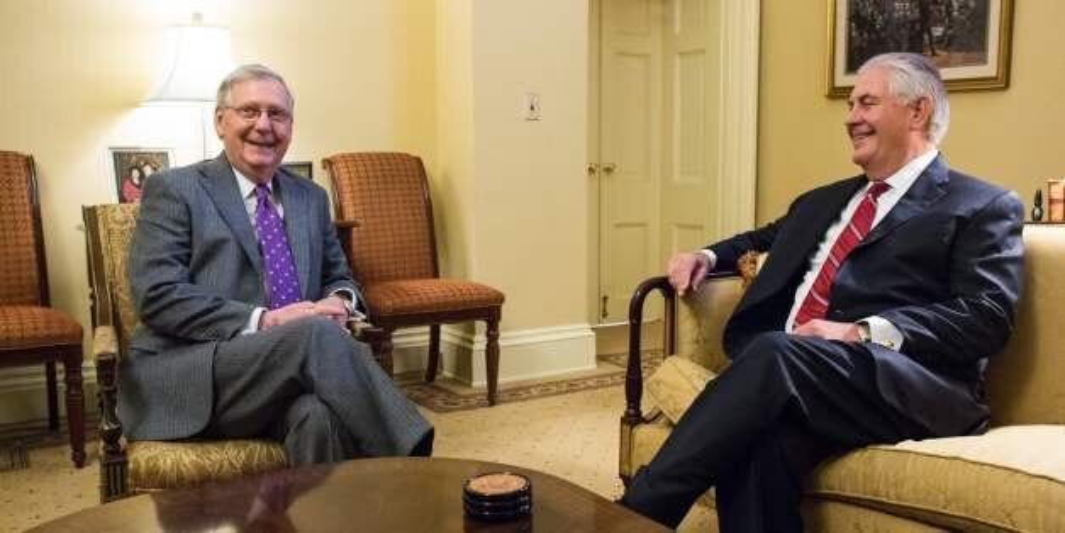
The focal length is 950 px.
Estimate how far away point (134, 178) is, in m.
3.44
